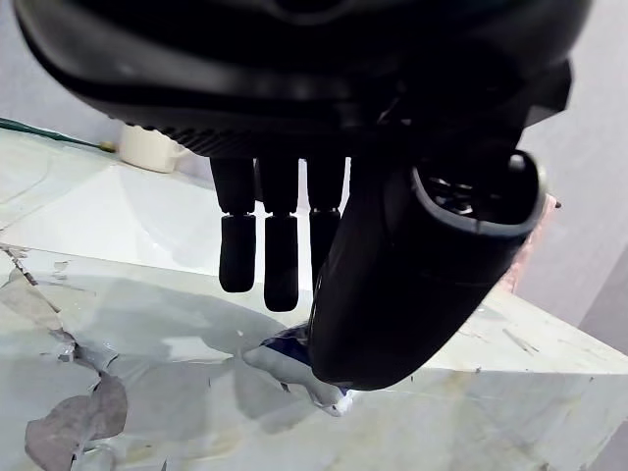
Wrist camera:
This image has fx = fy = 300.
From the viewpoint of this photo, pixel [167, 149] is 44.1 cm away.
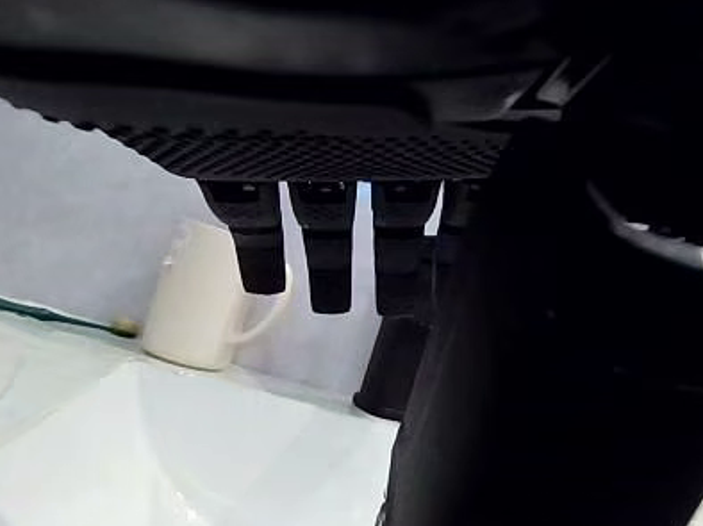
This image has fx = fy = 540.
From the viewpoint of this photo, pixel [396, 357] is 52.0 cm away.
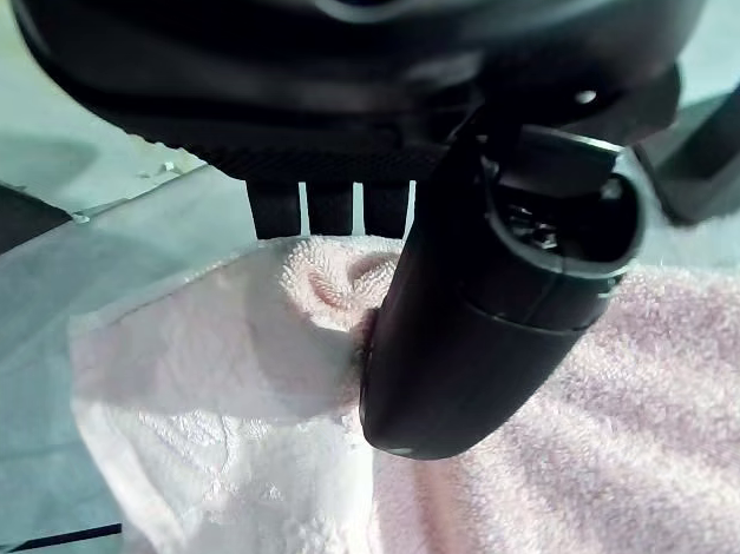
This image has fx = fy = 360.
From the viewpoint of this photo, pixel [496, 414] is 6.7 cm away.
